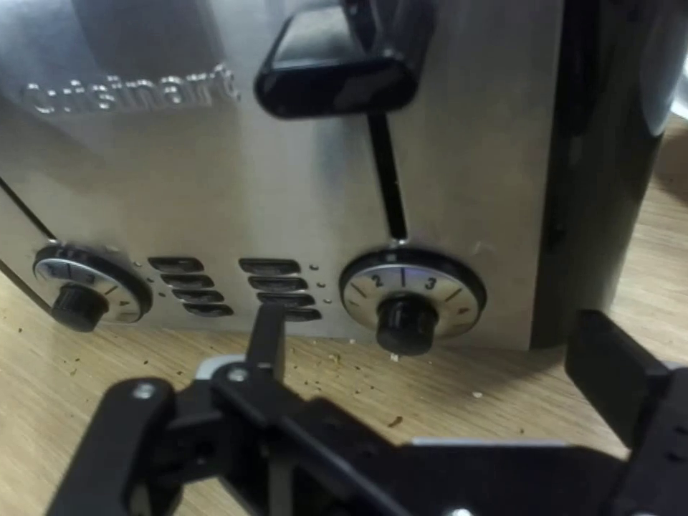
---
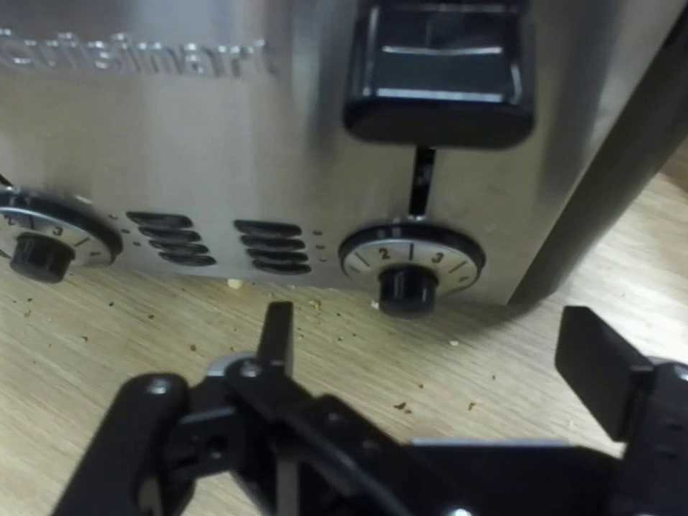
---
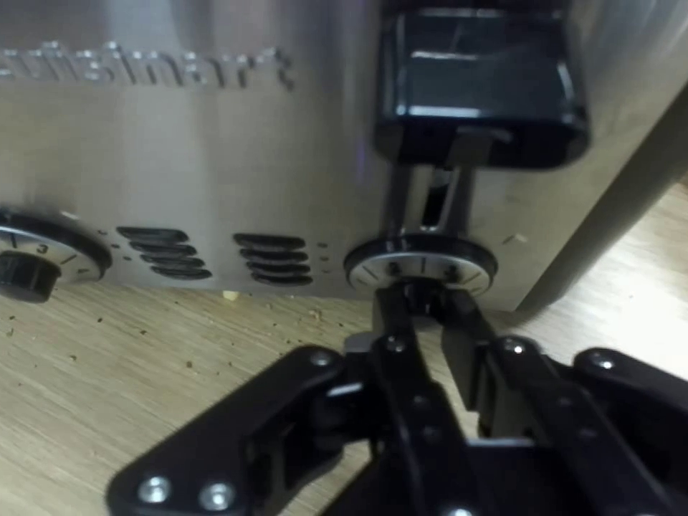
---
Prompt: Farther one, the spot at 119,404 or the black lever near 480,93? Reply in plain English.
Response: Ranking the spot at 119,404 and the black lever near 480,93 by depth, the farther comes out as the spot at 119,404.

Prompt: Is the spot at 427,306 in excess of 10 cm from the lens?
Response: Yes.

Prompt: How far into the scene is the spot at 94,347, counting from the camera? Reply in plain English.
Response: The camera is separated from the spot at 94,347 by 22.5 cm.

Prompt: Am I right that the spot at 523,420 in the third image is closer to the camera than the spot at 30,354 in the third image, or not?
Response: Yes.

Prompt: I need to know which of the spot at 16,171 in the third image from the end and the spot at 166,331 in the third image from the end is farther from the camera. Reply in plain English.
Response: Looking at the spot at 16,171 in the third image from the end and the spot at 166,331 in the third image from the end, the one further back is the spot at 166,331 in the third image from the end.

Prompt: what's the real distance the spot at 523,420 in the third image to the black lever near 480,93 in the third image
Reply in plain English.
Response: The distance of the spot at 523,420 in the third image from the black lever near 480,93 in the third image is about 6.2 cm.

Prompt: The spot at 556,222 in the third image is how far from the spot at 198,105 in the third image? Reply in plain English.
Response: The straight-line distance between the spot at 198,105 in the third image and the spot at 556,222 in the third image is 9.8 cm.

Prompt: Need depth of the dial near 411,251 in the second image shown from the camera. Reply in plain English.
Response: From the lens, the dial near 411,251 in the second image shown is about 17.0 cm away.

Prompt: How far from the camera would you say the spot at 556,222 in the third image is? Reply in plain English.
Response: The spot at 556,222 in the third image sits 14.5 cm from the camera.

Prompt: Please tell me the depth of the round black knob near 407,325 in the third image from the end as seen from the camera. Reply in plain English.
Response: The z-distance from the camera to the round black knob near 407,325 in the third image from the end is 17.5 cm.

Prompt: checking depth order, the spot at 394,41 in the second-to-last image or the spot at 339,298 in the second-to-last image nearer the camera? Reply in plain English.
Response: Between the spot at 394,41 in the second-to-last image and the spot at 339,298 in the second-to-last image, the one more in the foreground is the spot at 394,41 in the second-to-last image.

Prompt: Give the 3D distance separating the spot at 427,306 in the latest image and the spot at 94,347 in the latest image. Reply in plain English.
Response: Straight-line distance, the spot at 427,306 in the latest image to the spot at 94,347 in the latest image: 14.7 cm.

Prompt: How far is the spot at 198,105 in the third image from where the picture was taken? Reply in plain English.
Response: The spot at 198,105 in the third image sits 11.5 cm from the camera.

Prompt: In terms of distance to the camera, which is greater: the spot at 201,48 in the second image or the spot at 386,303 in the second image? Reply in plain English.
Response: When the spot at 201,48 in the second image and the spot at 386,303 in the second image are compared by camera distance, the farther is the spot at 386,303 in the second image.

